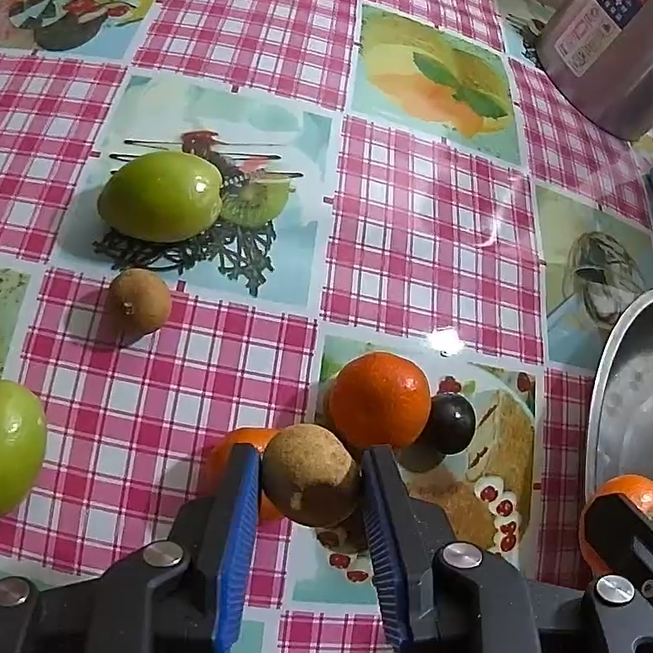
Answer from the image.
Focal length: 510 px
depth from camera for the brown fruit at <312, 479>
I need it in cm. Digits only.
11.1
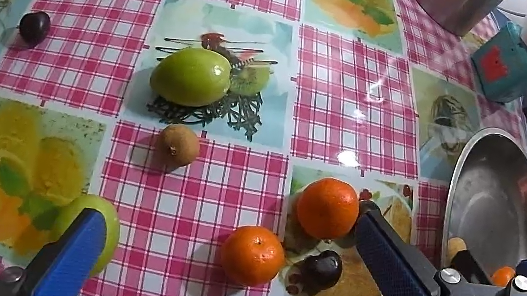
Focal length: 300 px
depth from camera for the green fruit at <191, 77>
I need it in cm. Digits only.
18.3
